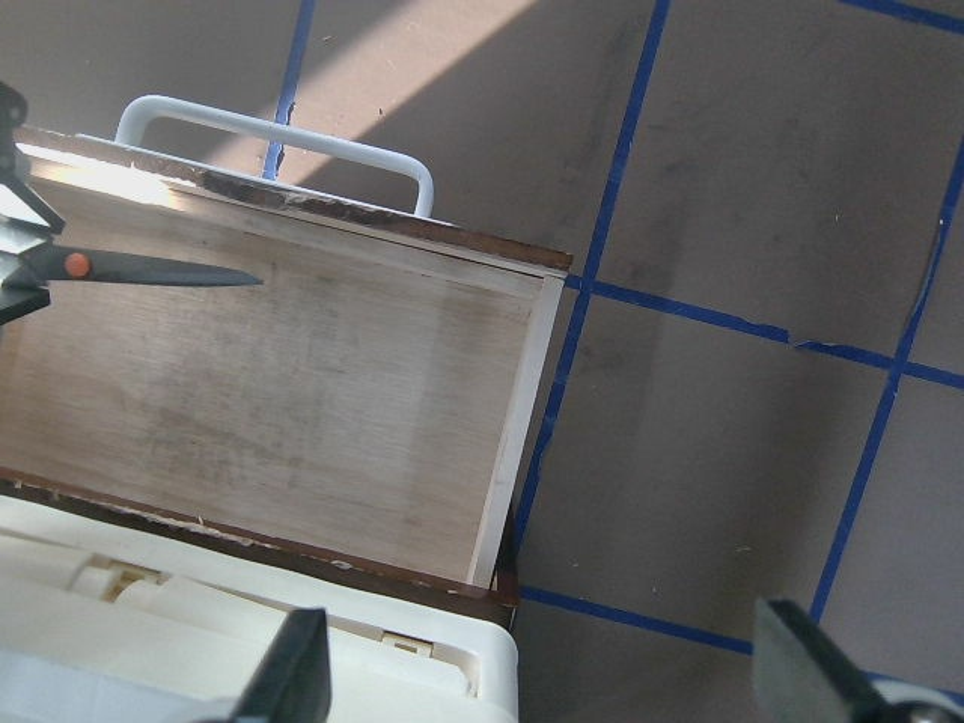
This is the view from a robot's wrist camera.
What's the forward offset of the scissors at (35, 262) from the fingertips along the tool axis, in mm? 142 mm
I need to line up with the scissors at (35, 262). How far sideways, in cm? left by 20.4 cm
